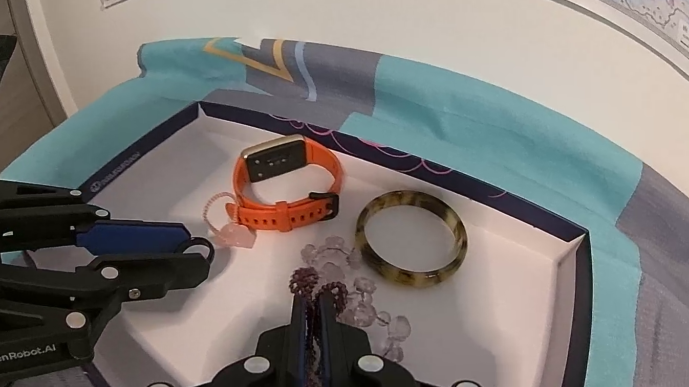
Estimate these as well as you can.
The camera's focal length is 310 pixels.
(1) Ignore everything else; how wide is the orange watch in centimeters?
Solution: 6.4 centimetres.
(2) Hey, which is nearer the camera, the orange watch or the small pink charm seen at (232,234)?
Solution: The small pink charm.
